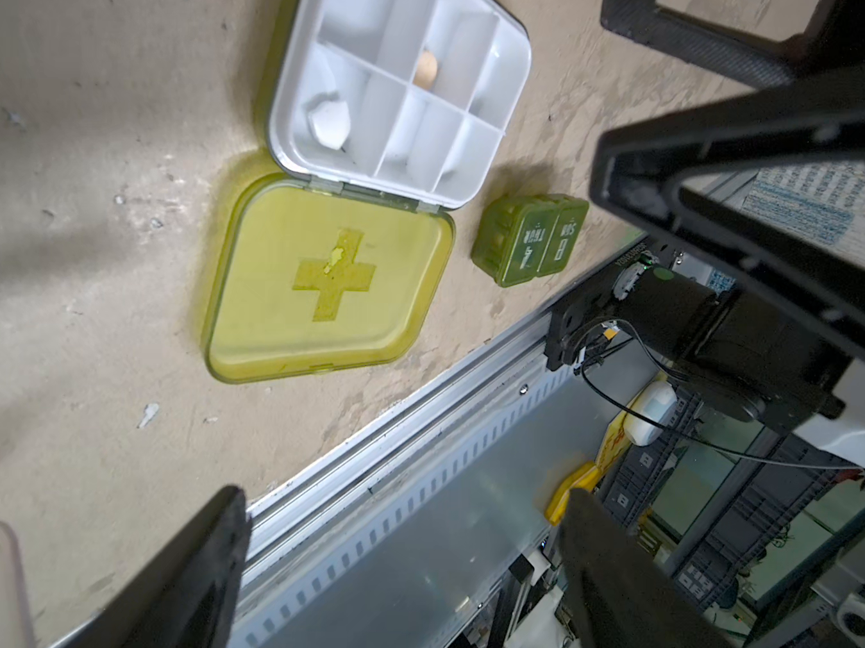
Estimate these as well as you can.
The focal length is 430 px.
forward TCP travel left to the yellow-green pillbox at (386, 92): 0.08 m
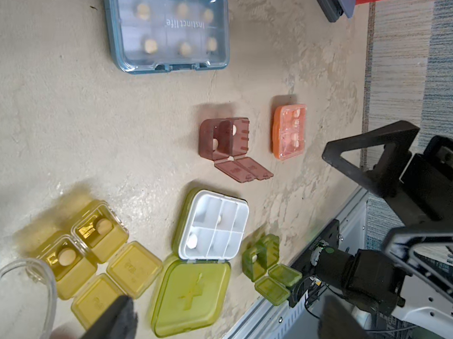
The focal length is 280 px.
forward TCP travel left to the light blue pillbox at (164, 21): 0.17 m
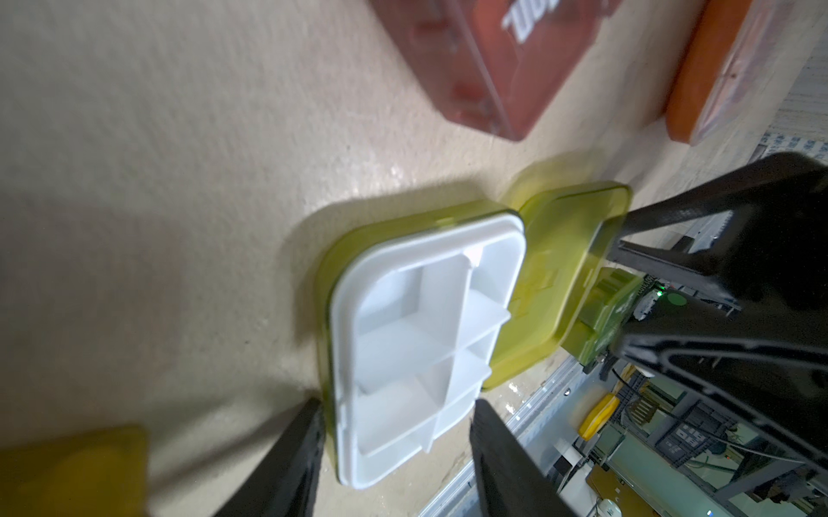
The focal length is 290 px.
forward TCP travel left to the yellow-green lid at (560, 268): 0.06 m
